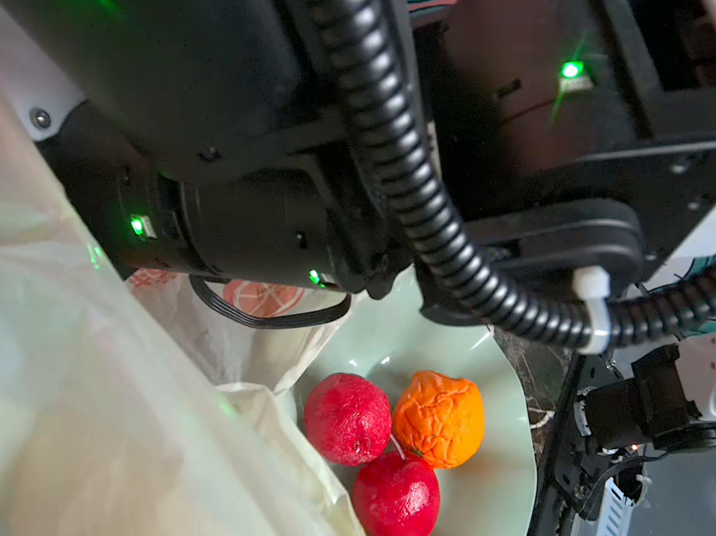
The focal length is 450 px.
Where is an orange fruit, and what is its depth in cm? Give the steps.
Position in the image: (438, 418)
Opposite edges: (403, 394), (481, 442)
Size in pixels = √((481 - 403)² + (442 - 394)²) = 92 px
Actual size ≈ 6.4 cm
Distance from the camera = focal length × actual size / size in pixels = 450 × 6.4 / 92 = 31.3 cm
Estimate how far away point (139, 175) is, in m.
0.110
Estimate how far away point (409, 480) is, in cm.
28.7
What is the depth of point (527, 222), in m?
0.084
